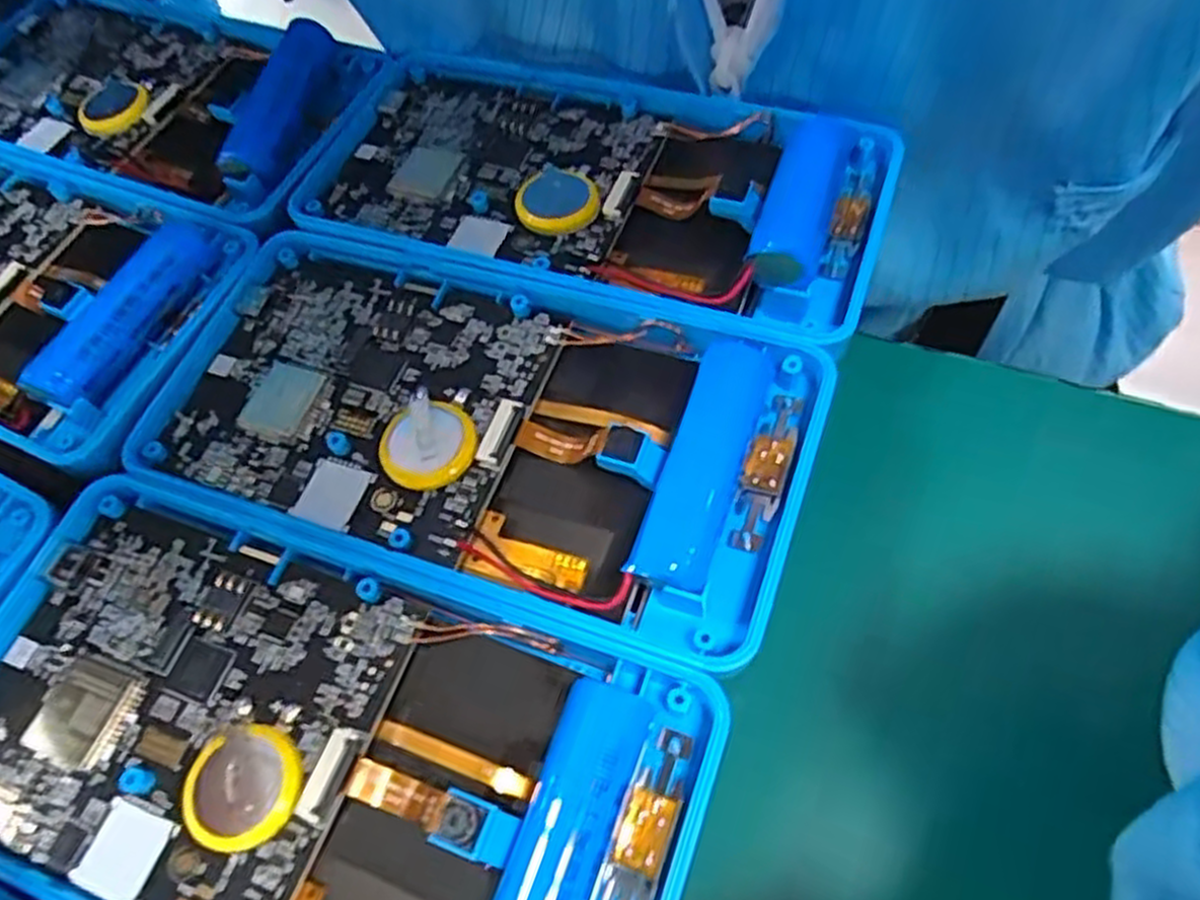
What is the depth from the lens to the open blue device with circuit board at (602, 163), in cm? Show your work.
Opposite edges: (321, 155), (876, 255)
Actual size parallel to the image plane ≈ 13.8 cm
Apparent size = √((876 - 321)² + (255 - 155)²) = 564 px
Focal length ≈ 810 px
Depth = focal length · actual size / apparent size = 810 · 13.8 / 564 = 19.8 cm
